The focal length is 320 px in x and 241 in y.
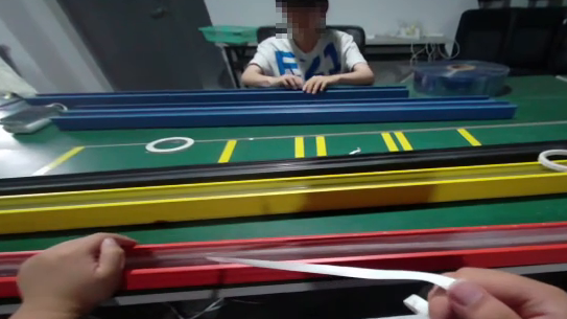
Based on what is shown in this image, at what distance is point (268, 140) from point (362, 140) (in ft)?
0.808

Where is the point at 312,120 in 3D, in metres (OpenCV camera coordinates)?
(0.092, -0.150, 1.041)

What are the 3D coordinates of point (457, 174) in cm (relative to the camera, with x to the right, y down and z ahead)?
(29.9, 2.6, 52.2)

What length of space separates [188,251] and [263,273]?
13.0 centimetres

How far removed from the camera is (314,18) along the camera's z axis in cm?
138.5

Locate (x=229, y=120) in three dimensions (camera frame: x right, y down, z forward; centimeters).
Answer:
(-14.8, -14.0, 108.8)

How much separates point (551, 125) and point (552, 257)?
0.695 metres

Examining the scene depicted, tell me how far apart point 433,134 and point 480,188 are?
395 mm

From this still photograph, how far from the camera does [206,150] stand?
35.11 inches

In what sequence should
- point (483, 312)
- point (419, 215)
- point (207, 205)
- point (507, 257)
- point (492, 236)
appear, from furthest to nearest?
1. point (207, 205)
2. point (419, 215)
3. point (492, 236)
4. point (507, 257)
5. point (483, 312)

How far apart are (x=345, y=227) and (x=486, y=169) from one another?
29.2cm

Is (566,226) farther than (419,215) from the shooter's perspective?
No

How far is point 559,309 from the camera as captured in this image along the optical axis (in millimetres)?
111

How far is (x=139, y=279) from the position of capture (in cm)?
41.4

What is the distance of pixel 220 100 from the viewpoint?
1.270 meters

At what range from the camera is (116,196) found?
63.3 centimetres

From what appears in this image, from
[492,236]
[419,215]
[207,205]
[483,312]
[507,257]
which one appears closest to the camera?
[483,312]

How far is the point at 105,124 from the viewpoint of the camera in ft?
3.727

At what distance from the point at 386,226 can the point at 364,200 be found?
0.219 ft

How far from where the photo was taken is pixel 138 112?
121.5 cm

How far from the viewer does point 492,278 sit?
0.420 ft

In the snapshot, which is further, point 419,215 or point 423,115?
point 423,115

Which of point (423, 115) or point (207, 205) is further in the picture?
point (423, 115)
